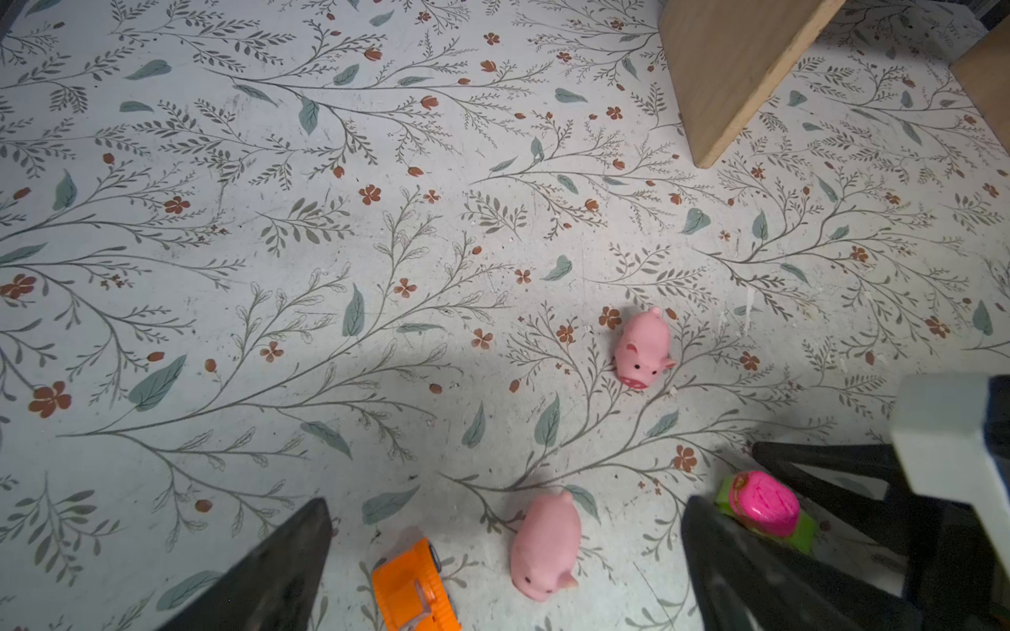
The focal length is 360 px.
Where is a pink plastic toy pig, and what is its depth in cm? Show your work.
Position in the image: (545, 546)
Opposite edges: (513, 543), (579, 547)
Size in pixels = sqrt((579 - 513)^2 + (547 - 543)^2) = 66 px
Real size: about 3.3 cm
Depth = focal length * real size / size in pixels = 360 * 3.3 / 66 = 18.0 cm
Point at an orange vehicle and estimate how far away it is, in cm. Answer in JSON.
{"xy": [412, 599], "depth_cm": 15.2}
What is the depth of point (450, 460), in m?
0.206
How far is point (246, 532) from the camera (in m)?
0.182
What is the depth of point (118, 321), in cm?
21.2
